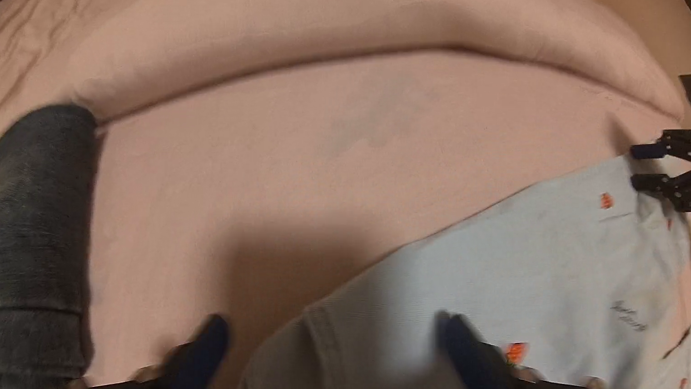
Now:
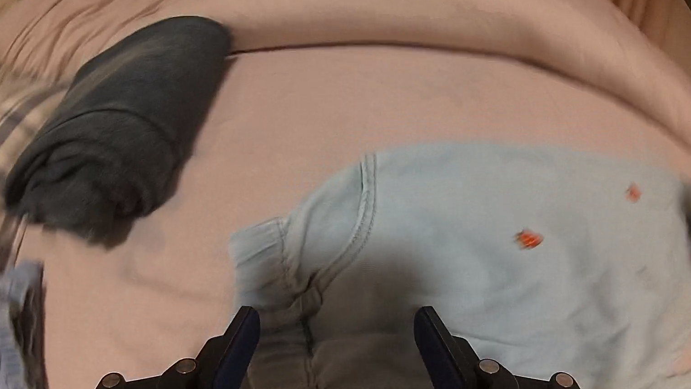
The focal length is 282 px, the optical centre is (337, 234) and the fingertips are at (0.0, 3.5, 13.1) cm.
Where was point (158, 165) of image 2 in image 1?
[63, 344]
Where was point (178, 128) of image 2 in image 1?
[63, 291]
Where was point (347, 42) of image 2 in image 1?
[226, 77]
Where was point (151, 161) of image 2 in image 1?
[54, 345]
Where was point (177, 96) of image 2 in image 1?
[44, 249]
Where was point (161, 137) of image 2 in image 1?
[51, 314]
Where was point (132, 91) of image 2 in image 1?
out of view
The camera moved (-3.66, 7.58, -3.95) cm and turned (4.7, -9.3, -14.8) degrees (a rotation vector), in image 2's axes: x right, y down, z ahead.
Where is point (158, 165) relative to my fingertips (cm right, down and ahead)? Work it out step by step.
Same point in image 1: (63, 344)
Lens distortion: too large to triangulate
Depth by eye ≈ 16.9 cm
Right of the camera ≈ -12.9 cm
Down from the camera ≈ -5.0 cm
Offset = (right, down, depth) - fingertips = (-12.9, -5.0, 16.9) - (0.0, 3.5, 13.1) = (-12.9, -8.5, 3.8) cm
Would closing now pinch that exact spot? no
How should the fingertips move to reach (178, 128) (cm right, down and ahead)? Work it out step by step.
Same point in image 1: (63, 291)
Lens distortion: too large to triangulate
Depth by eye ≈ 18.2 cm
Right of the camera ≈ -12.4 cm
Down from the camera ≈ -8.3 cm
Offset = (right, down, depth) - fingertips = (-12.4, -8.3, 18.2) - (0.0, 3.5, 13.1) = (-12.4, -11.8, 5.1) cm
Would closing now pinch that exact spot? no
